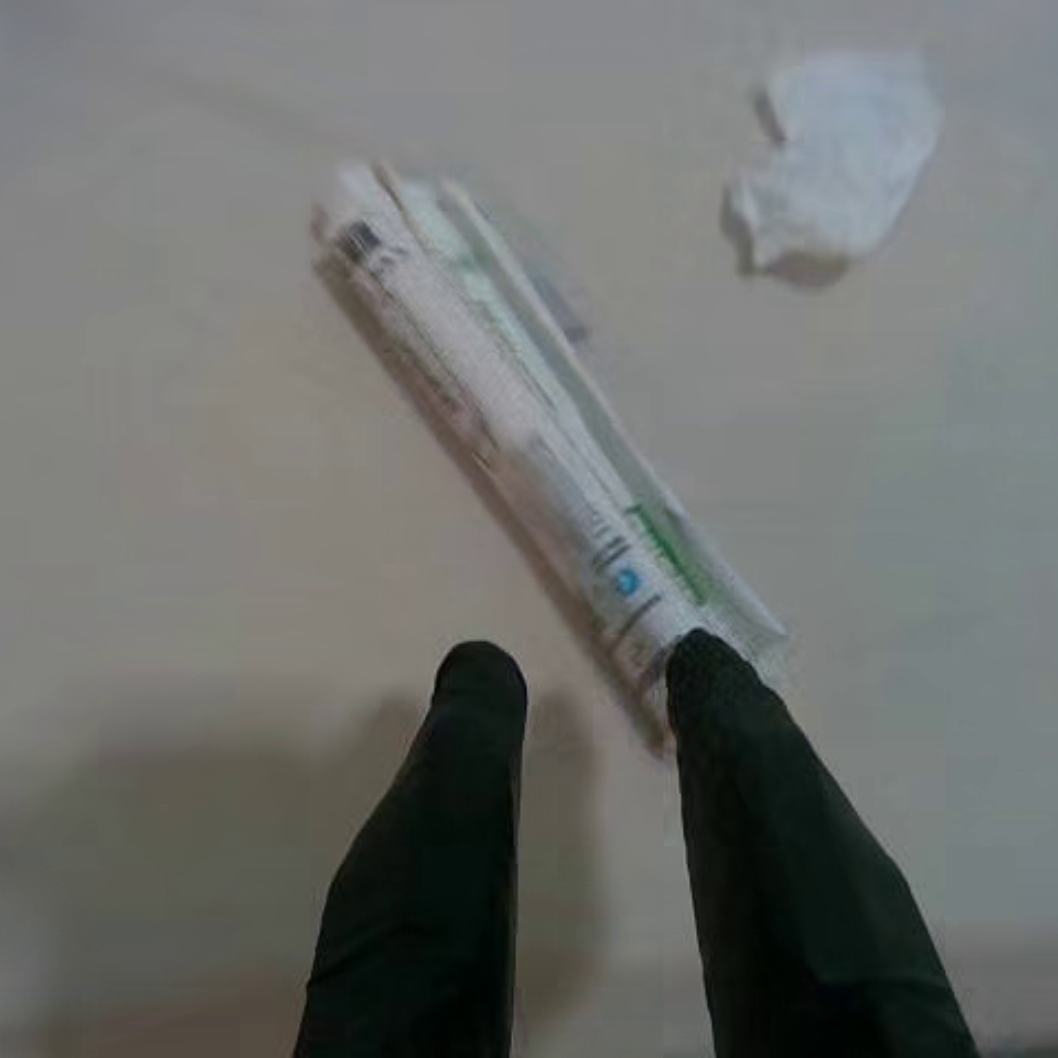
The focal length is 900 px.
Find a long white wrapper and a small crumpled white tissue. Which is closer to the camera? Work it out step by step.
Long white wrapper: pixel (536, 463), depth ≈ 16.7 cm
Small crumpled white tissue: pixel (834, 159), depth ≈ 19.9 cm
Compare the depths: 16.7 < 19.9
Closer to the camera: long white wrapper
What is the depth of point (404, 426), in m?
0.181
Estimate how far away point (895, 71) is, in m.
0.205
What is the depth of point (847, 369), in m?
0.182
